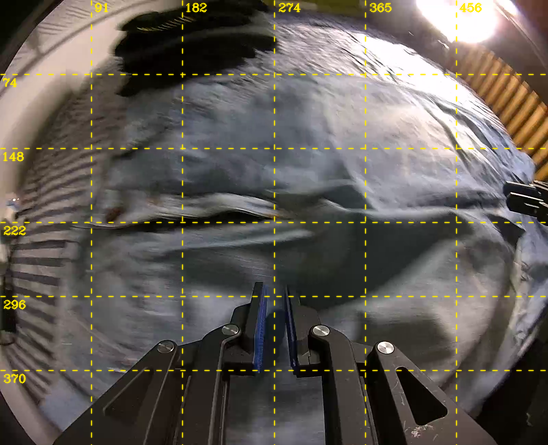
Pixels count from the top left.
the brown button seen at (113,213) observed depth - 146 mm.
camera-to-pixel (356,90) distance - 231 mm.
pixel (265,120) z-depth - 189 mm.
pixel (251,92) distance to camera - 208 mm.
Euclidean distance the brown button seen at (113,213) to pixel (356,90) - 330 mm.
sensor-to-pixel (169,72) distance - 206 mm.
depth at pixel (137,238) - 137 mm.
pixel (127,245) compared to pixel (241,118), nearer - Pixel (127,245).
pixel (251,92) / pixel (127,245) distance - 211 mm.
